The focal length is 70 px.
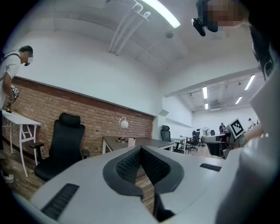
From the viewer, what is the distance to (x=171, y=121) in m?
2.80

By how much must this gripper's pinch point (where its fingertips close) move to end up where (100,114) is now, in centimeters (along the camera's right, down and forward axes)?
(-79.5, -0.7, 108.1)

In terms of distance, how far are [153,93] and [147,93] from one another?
312 millimetres

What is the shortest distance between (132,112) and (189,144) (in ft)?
10.03

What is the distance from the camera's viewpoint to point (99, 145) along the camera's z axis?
1.06 metres

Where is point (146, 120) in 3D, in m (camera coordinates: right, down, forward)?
(0.194, 0.264, 1.929)

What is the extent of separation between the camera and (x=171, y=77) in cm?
199.9

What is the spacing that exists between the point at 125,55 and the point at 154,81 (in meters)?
1.32

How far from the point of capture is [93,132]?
3.453ft

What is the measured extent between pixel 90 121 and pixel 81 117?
171 mm

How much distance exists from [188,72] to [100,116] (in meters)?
2.59

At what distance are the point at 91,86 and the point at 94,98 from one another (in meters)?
0.24

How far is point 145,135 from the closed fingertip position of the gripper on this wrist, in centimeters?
181.6

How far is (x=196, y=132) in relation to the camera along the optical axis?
9.657 feet

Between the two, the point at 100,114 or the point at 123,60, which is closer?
the point at 100,114

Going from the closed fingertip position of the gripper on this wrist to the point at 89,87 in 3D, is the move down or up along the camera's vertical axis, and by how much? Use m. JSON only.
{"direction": "up", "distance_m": 0.498}

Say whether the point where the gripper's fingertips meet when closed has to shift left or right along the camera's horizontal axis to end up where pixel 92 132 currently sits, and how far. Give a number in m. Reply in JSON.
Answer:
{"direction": "left", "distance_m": 0.894}

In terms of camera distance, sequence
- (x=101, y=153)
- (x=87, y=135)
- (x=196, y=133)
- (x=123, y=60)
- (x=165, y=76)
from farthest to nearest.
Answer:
1. (x=196, y=133)
2. (x=165, y=76)
3. (x=123, y=60)
4. (x=101, y=153)
5. (x=87, y=135)

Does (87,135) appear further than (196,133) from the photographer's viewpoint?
No

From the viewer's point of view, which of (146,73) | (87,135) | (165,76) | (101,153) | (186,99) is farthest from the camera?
(186,99)

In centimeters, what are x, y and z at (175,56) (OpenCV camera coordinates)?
(118.9, -187.3, 170.1)

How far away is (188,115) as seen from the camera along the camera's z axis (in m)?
4.54

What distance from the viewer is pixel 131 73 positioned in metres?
1.68

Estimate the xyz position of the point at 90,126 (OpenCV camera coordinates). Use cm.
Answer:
(-91.5, 27.1, 104.2)

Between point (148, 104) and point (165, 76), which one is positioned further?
point (165, 76)

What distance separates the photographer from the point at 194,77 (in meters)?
1.40

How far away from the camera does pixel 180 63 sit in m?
1.77
